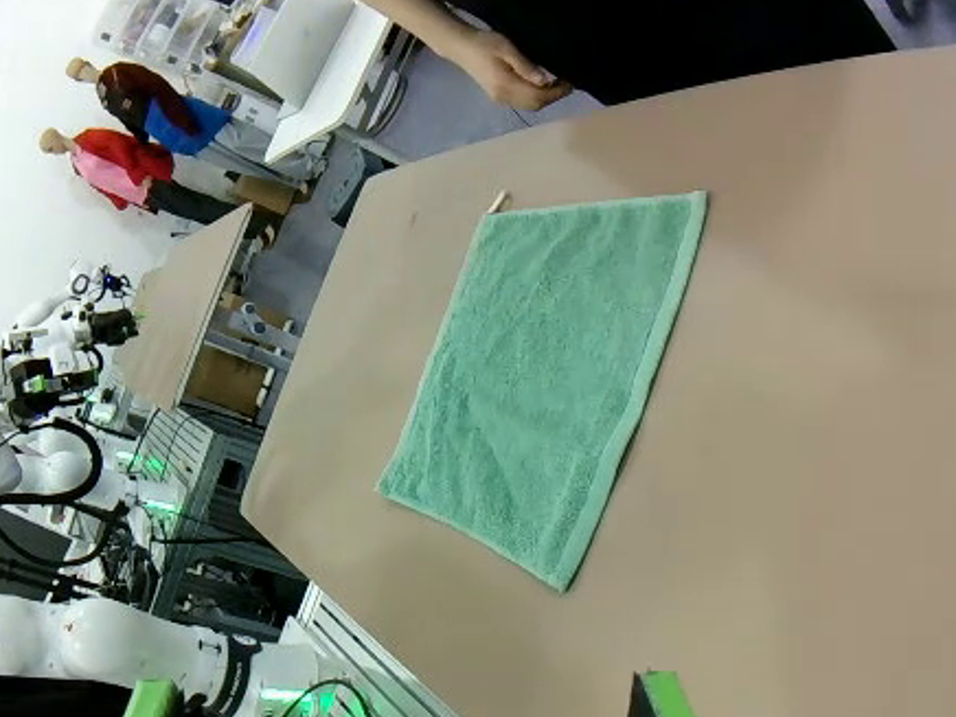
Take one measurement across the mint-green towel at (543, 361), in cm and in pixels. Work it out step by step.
Physical size ~ 33.7 cm
Endpoints: (476, 538), (605, 202)
Size in the image = sqrt((605 - 476)**2 + (538 - 202)**2) = 360 px
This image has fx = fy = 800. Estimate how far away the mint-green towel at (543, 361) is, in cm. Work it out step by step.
Depth = focal length * physical size / size in the image = 800 * 33.7 / 360 = 74.9 cm
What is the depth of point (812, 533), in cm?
43.0
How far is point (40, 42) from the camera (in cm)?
474.4
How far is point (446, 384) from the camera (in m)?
0.844
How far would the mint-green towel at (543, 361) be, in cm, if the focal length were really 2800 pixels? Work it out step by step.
Depth = focal length * physical size / size in the image = 2800 * 33.7 / 360 = 262.1 cm
